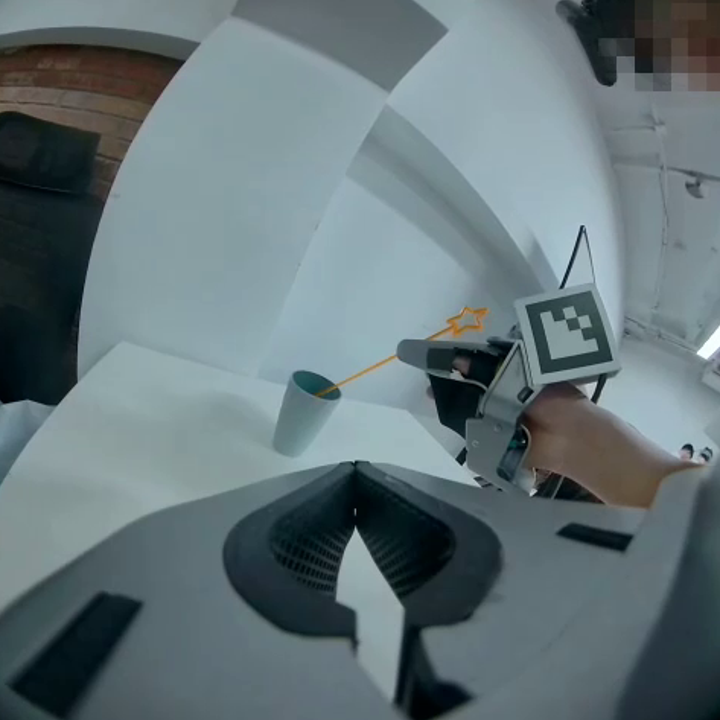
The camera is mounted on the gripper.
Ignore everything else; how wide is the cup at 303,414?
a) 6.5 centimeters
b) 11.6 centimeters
a) 6.5 centimeters

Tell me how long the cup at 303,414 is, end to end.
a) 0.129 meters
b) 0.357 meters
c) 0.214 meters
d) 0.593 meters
a) 0.129 meters

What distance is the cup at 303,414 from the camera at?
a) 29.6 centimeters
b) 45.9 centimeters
a) 29.6 centimeters

